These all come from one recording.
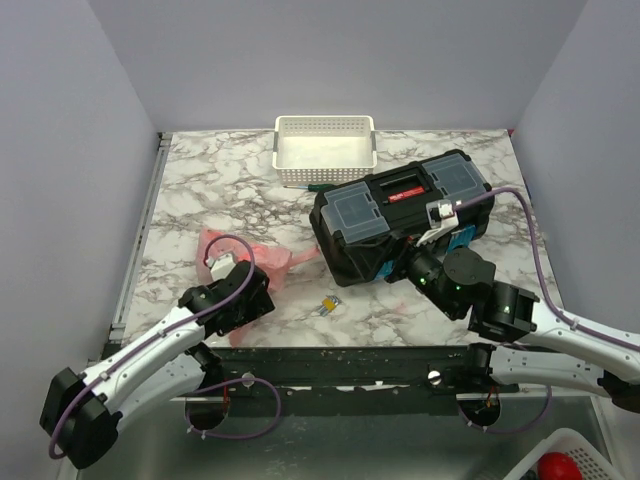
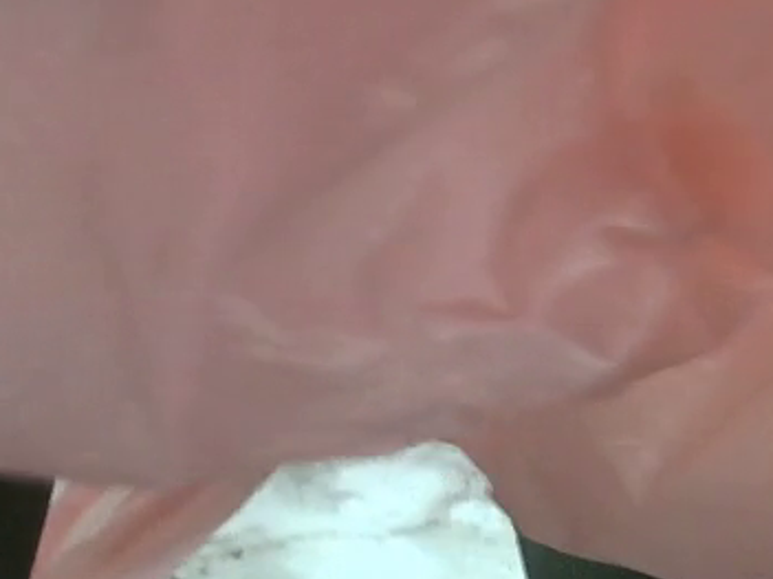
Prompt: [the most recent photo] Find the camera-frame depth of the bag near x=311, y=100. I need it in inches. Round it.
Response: roughly 6 inches

